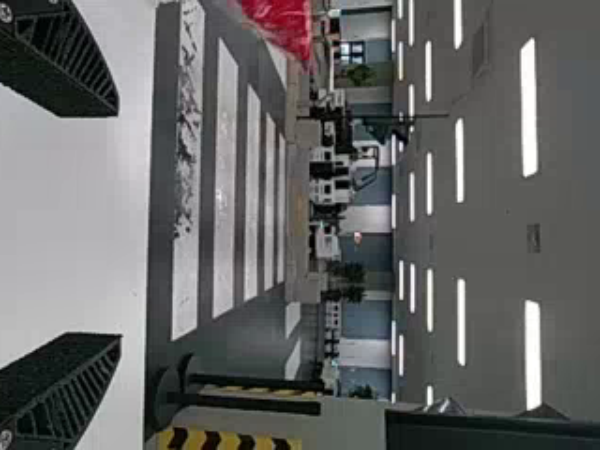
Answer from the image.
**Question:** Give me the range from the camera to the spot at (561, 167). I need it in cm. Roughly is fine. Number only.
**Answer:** 337

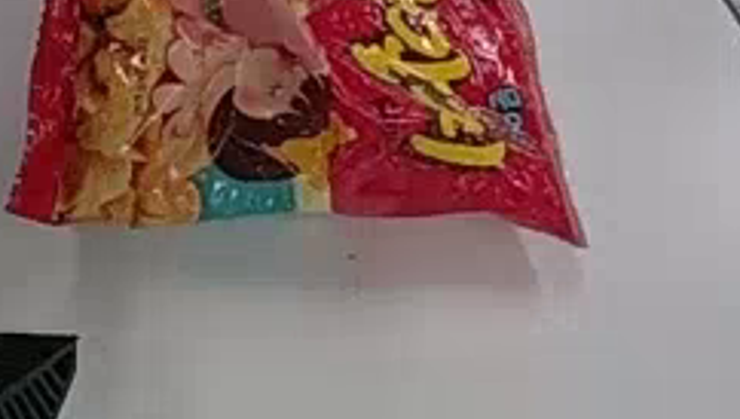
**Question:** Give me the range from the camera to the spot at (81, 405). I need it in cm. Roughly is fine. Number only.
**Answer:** 20

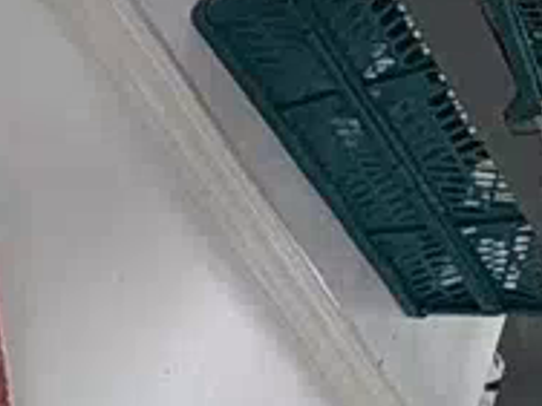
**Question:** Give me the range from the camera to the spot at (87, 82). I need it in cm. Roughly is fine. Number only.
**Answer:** 31

